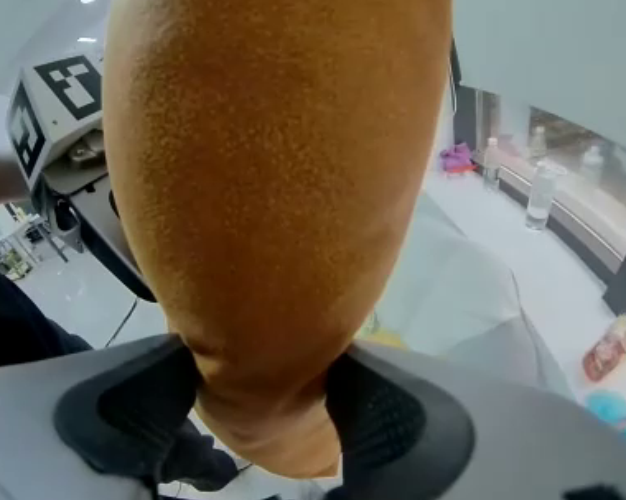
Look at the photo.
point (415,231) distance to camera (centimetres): 78.5
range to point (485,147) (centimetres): 111.0
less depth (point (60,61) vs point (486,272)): point (60,61)
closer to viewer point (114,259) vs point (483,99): point (114,259)
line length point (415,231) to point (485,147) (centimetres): 78.4
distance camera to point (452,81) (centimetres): 94.0
